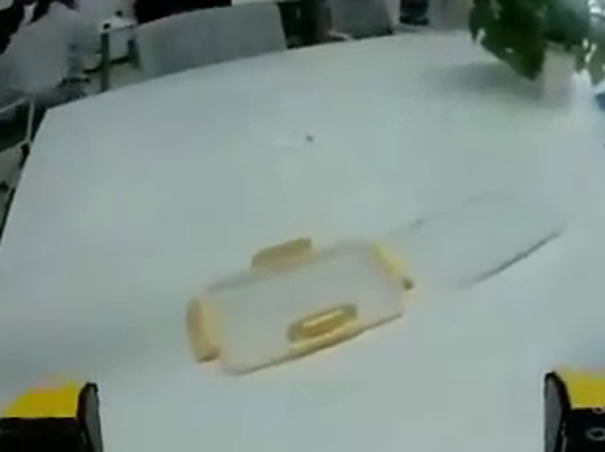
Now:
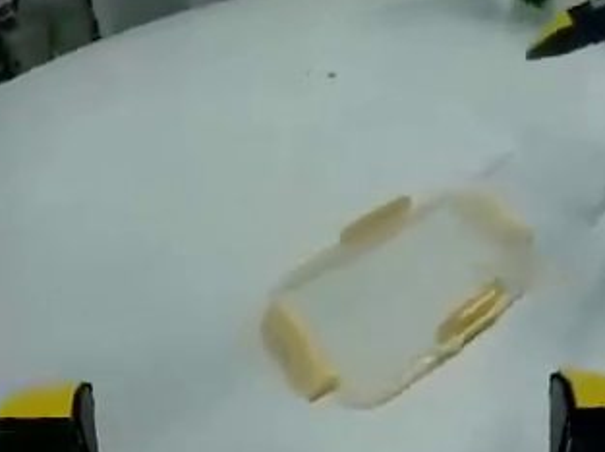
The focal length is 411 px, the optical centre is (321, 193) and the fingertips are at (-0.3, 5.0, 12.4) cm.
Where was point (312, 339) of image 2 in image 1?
[209, 324]
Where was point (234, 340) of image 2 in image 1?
[166, 316]
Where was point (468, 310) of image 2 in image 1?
[312, 322]
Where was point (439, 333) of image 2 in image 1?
[289, 333]
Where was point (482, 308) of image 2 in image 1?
[328, 323]
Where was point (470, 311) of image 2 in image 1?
[314, 323]
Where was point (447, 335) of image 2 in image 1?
[296, 336]
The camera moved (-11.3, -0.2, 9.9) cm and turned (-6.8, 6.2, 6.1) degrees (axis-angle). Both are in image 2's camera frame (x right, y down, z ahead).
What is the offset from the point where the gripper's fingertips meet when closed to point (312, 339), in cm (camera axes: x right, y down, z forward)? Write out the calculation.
Match in image 1: (209, 324)
Lens distortion: small
With the camera's turn undone = (209, 324) rotated by (6.8, -6.2, -6.1) degrees = (176, 289)
Shift in x = 176 − 312 = -136 px
Pixels from centre = 176 − 321 = -145 px
Depth = (focal length × move right − pixels from centre × move ahead) / shift = (411 × (-11.3) − (-145) × 9.9) / (-136) = (-4644.3 − (-1435.5)) / (-136) = -3208.8 / (-136) = 23.6 cm
Right of the camera ≈ -0.5 cm
Down from the camera ≈ 8.7 cm
Offset = (right, down, depth) − fingertips = (-0.5, 8.7, 23.6) − (-0.3, 5.0, 12.4) = (-0.2, 3.7, 11.2) cm
If I closed now, would that point be between the fingertips? no
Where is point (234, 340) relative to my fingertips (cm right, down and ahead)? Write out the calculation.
Match in image 1: (166, 316)
Lens distortion: too large to triangulate
Estimated depth ≈ 24.1 cm
Right of the camera ≈ -5.4 cm
Down from the camera ≈ 9.2 cm
Offset = (right, down, depth) − fingertips = (-5.4, 9.2, 24.1) − (-0.3, 5.0, 12.4) = (-5.1, 4.2, 11.7) cm
If I closed now, would that point be between the fingertips? no
